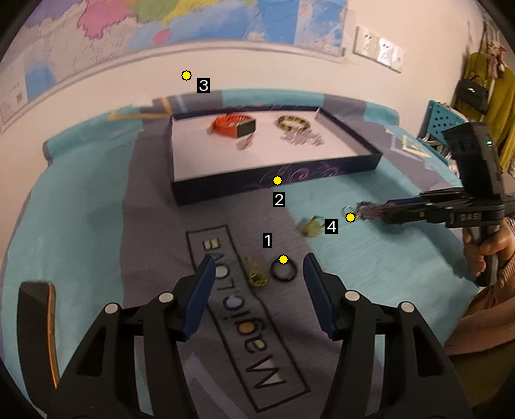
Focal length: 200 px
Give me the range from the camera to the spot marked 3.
305mm
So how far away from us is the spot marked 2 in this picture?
217mm
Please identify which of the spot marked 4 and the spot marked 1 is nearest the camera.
the spot marked 1
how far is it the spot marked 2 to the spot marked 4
92mm
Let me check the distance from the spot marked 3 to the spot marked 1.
372mm
